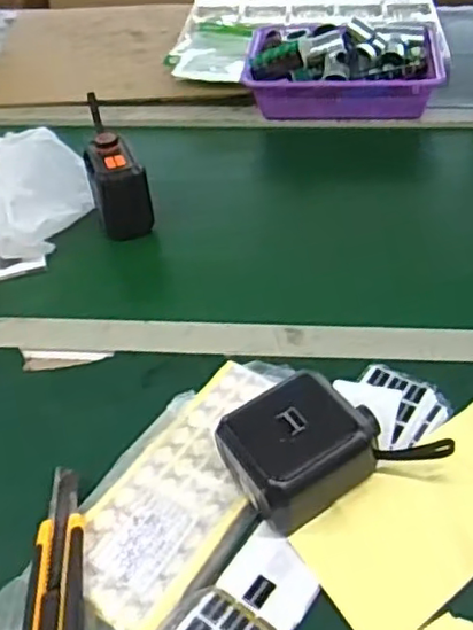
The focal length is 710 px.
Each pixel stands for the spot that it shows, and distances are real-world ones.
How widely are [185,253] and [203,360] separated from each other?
0.438 meters

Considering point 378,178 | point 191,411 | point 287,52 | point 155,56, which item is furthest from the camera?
point 155,56

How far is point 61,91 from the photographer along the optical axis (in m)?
1.124

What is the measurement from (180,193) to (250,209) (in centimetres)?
10.7

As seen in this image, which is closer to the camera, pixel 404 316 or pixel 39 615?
pixel 39 615

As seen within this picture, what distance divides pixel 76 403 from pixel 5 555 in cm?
13.5

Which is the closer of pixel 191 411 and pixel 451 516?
pixel 451 516

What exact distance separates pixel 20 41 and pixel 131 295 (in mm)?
616

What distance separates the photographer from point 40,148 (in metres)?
0.855

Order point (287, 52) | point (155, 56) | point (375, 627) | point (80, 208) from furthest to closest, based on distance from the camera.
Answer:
point (155, 56) > point (287, 52) > point (80, 208) > point (375, 627)

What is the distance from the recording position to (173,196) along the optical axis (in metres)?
1.051

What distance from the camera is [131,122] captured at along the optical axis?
1.011m

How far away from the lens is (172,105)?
103.1 cm

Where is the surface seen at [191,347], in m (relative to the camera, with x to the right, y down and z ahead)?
(-0.040, 0.027, 0.677)

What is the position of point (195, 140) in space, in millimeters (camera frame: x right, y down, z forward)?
(-59, -259, 1028)

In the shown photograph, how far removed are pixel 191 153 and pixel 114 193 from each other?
282 mm

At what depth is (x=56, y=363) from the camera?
0.684 meters

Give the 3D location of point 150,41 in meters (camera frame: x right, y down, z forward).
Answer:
(-0.150, -0.482, 1.217)

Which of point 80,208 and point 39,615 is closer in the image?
point 39,615

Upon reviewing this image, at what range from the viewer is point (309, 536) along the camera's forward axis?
510mm

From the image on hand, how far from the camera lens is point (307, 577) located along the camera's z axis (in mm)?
492

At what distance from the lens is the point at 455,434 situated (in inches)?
22.04

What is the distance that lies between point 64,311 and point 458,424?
1.637 ft
